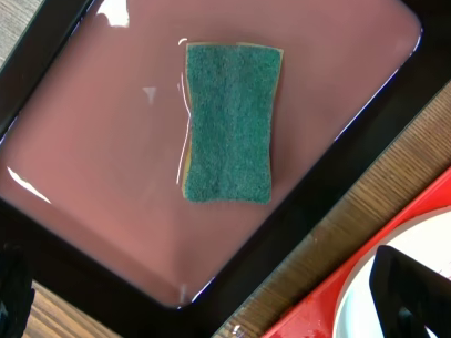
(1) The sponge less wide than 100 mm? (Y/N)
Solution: Y
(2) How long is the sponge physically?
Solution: 90 mm
